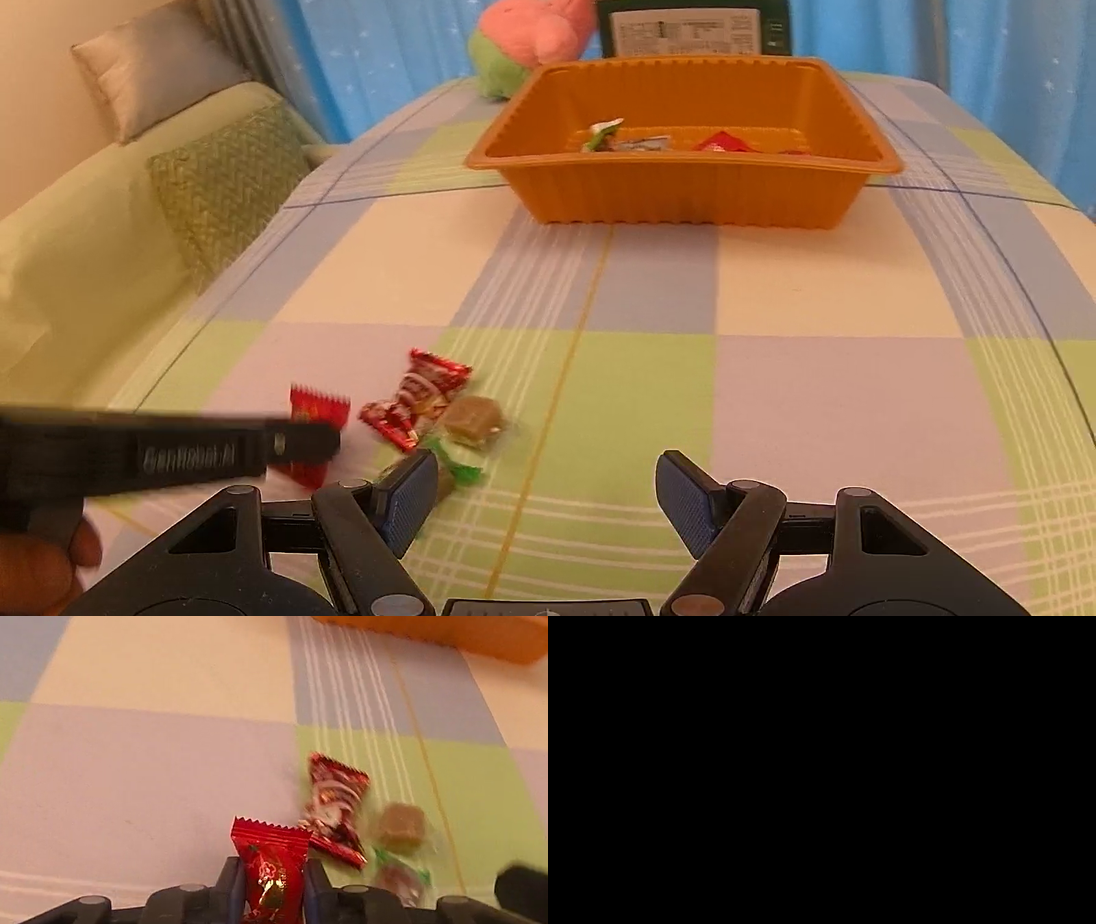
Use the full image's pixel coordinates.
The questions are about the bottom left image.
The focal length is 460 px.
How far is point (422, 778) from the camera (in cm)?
24.6
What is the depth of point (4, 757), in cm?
19.5
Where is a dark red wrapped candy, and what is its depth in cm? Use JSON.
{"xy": [333, 810], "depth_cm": 19.7}
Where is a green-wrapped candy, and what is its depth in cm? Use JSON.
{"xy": [399, 878], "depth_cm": 18.2}
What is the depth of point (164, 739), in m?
0.225
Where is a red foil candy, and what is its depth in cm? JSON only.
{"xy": [271, 878], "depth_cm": 14.7}
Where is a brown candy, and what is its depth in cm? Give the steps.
Pixel: (403, 826)
Edge pixels: (371, 825), (427, 831)
Apparent size = sqrt((427 - 371)^2 + (831 - 825)^2) = 56 px
True size: about 2.6 cm
Depth = focal length * true size / apparent size = 460 * 2.6 / 56 = 21.4 cm
